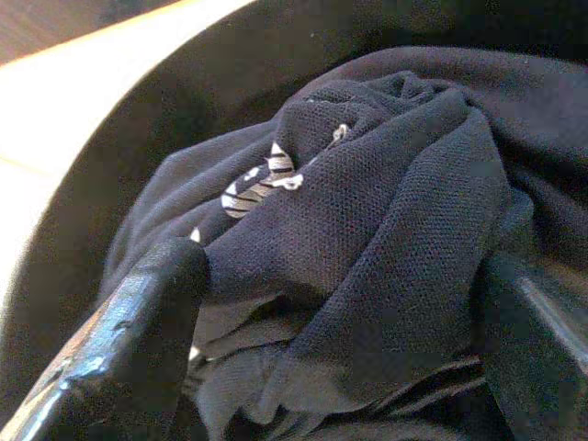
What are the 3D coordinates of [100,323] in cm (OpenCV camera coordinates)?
(-3.3, 1.7, 6.3)

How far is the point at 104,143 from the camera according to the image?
181 mm

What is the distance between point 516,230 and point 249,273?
6.8 centimetres

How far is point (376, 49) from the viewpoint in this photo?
0.157 m

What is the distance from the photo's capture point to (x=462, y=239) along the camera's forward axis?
84 millimetres

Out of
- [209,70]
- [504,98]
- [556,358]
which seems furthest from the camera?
[209,70]

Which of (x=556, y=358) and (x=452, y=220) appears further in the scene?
(x=452, y=220)

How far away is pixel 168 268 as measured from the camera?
0.083 metres

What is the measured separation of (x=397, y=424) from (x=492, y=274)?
65 mm

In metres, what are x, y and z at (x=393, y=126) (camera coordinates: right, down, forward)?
(0.024, -0.023, 0.089)

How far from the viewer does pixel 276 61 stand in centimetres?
17.9

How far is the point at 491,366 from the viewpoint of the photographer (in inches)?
3.08

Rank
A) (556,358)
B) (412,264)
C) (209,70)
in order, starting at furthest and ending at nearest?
(209,70) > (412,264) > (556,358)

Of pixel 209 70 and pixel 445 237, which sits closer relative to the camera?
pixel 445 237

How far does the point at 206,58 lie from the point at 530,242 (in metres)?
0.157

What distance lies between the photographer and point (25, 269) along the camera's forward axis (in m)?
0.161

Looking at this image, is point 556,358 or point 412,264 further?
point 412,264

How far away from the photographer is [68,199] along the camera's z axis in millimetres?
175

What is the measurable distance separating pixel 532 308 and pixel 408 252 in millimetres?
25

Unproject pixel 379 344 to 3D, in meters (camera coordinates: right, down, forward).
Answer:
(0.020, 0.029, 0.086)

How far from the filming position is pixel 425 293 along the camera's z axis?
0.271ft

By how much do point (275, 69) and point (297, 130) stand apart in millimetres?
103
